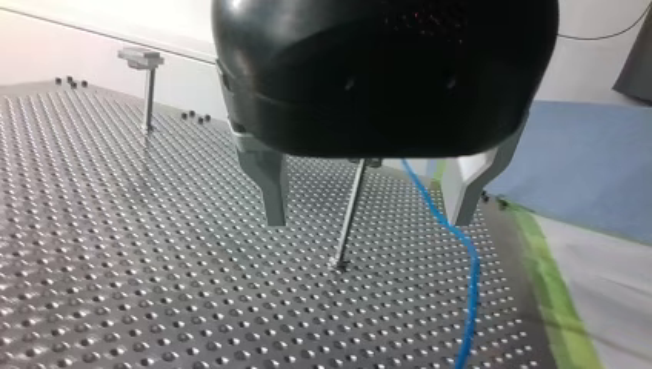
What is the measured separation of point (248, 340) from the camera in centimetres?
32.5

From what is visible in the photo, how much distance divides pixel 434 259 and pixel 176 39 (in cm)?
112.2

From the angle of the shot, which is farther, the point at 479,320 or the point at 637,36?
the point at 637,36

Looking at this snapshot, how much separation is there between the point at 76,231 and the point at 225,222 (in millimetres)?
134

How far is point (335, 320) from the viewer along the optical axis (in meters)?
0.364

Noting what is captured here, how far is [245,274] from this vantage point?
1.304ft

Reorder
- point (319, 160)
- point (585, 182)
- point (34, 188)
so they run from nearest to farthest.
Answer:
point (34, 188) < point (319, 160) < point (585, 182)

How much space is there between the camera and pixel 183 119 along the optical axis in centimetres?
79.9

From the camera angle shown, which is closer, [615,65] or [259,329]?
[259,329]

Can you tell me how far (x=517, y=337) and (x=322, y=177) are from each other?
363mm

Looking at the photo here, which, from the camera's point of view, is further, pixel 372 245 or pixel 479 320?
pixel 372 245

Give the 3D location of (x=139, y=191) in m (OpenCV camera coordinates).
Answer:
(-0.205, -0.008, 0.500)

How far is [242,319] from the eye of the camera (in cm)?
34.1

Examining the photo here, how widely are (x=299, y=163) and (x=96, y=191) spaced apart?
30.9 centimetres

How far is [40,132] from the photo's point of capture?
588 mm

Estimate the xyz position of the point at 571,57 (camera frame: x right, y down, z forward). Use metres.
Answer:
(0.649, -0.383, 1.269)

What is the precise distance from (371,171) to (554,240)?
290 mm

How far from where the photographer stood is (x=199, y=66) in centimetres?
128.8

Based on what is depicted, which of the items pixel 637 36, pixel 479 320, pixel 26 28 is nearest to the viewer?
pixel 479 320

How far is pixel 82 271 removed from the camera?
13.79 inches

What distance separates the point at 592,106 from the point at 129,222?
43.50 inches

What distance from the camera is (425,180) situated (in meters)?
0.790

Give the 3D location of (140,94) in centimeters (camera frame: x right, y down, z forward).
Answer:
(-55.8, -30.6, 137.2)
